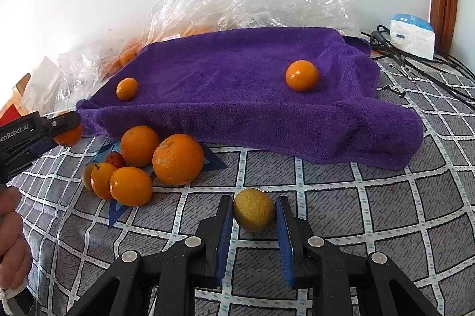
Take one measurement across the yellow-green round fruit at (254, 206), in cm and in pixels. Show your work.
Actual size ≈ 2.4 cm
Edge pixels: (254, 188), (254, 232)
Apparent size = 232 - 188 = 44 px
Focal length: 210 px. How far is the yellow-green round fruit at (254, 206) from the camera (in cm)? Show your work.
Depth = focal length · actual size / apparent size = 210 · 2.4 / 44 = 11.5 cm
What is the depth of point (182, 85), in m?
0.26
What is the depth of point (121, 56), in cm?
36.9
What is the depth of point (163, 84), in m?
0.27
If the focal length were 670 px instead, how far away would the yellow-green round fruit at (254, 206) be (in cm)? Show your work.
Depth = focal length · actual size / apparent size = 670 · 2.4 / 44 = 36.5 cm
